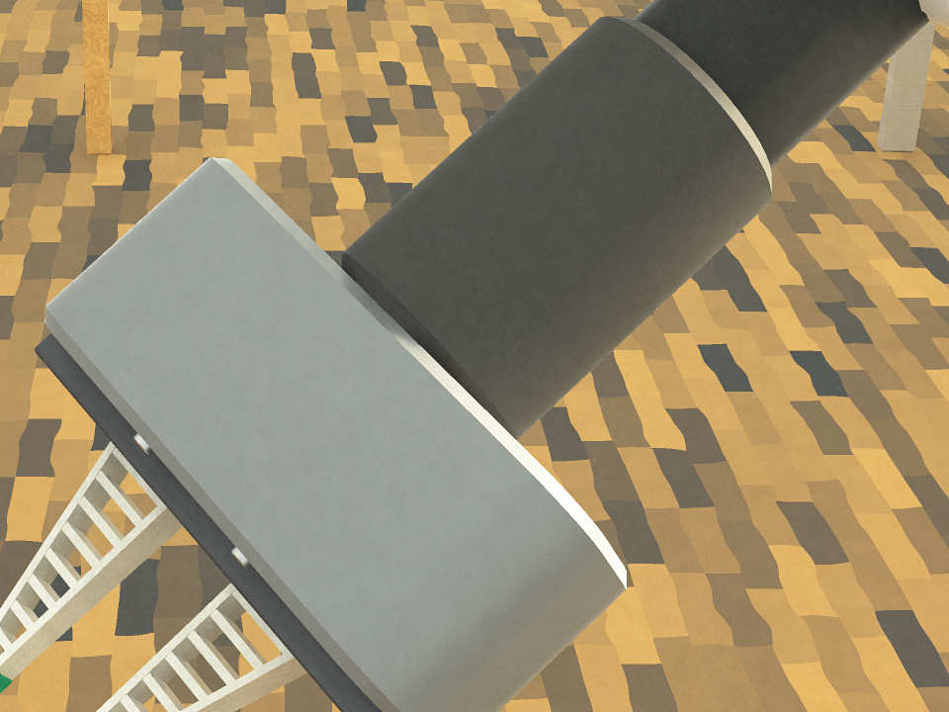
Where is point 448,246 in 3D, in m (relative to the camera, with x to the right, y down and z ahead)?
(-0.005, -0.021, 0.370)

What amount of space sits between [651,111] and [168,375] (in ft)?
0.351

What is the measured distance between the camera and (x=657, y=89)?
372 mm

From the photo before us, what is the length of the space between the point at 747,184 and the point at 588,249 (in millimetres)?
36

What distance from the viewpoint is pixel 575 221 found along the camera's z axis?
1.211 feet

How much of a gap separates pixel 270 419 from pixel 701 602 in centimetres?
207.9

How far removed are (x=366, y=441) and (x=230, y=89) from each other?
12.490 feet

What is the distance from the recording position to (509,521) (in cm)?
34.4

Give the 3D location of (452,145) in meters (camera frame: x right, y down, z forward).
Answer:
(-0.044, -0.419, 3.851)

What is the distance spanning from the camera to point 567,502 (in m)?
0.346

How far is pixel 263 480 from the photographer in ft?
1.183

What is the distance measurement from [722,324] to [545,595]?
9.289 feet

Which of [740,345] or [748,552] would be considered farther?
[740,345]

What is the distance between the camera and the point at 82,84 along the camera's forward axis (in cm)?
406.1

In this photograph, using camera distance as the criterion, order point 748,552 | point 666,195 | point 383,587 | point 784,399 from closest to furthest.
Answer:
1. point 383,587
2. point 666,195
3. point 748,552
4. point 784,399

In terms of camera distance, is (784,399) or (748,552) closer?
(748,552)

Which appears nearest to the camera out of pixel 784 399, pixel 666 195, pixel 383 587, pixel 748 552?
pixel 383 587

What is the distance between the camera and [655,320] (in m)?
3.150

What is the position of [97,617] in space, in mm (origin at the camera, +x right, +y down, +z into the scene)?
(-448, 311, 2294)

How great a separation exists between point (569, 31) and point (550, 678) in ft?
8.726

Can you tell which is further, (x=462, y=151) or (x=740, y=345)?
(x=740, y=345)

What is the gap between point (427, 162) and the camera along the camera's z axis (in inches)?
147.87

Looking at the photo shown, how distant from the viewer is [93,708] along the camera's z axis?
2134 millimetres
